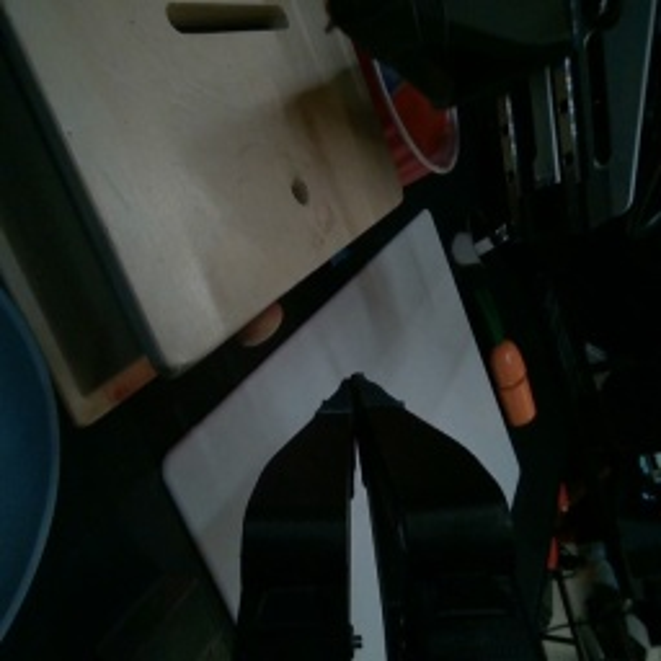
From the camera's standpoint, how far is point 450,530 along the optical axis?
0.071 m

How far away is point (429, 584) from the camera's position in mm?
70

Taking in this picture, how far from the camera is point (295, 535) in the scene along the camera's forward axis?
7.1 centimetres

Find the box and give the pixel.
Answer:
(207,182)
